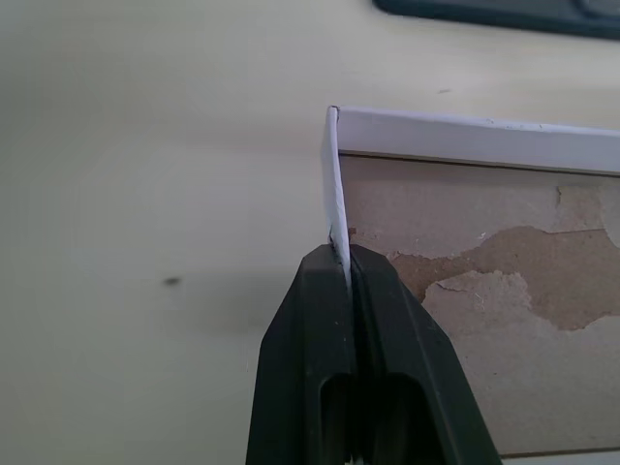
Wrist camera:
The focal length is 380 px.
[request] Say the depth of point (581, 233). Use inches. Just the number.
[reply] 4.9
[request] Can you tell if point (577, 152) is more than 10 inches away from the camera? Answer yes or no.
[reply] no
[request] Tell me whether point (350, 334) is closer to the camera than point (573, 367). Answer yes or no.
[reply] yes
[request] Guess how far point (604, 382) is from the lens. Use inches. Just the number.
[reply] 4.1
